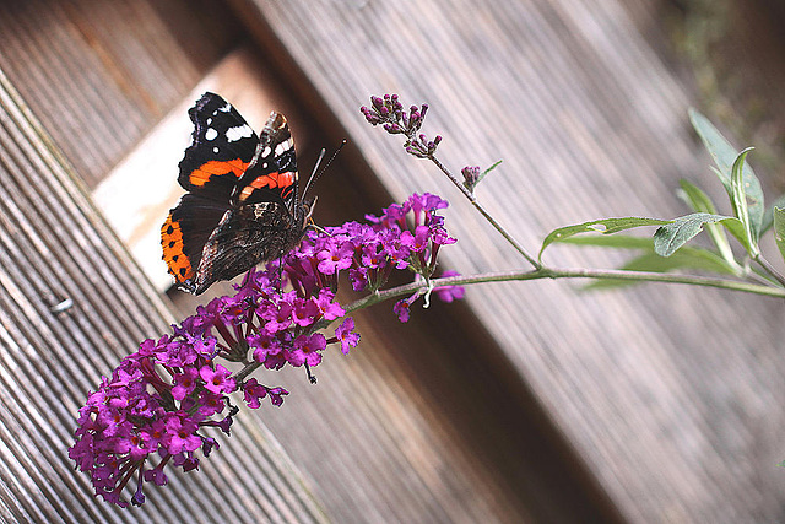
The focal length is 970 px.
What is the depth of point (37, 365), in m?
0.213
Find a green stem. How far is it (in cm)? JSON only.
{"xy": [486, 214], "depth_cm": 18.9}
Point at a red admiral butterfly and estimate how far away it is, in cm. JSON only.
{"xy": [232, 196], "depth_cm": 19.9}
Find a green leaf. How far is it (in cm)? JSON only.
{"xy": [669, 265], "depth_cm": 24.6}
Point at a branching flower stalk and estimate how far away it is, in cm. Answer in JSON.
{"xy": [249, 341], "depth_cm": 18.4}
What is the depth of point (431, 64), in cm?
28.1
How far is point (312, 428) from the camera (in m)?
0.250
